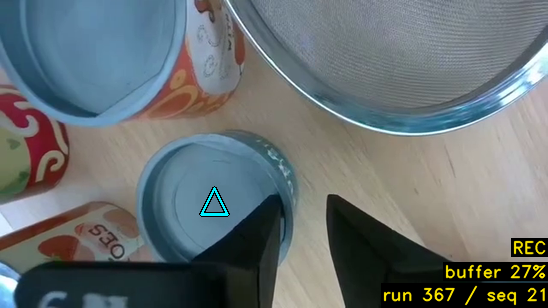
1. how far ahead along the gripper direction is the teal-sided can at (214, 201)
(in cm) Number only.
0.7
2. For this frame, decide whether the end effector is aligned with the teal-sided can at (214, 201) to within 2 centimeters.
nope
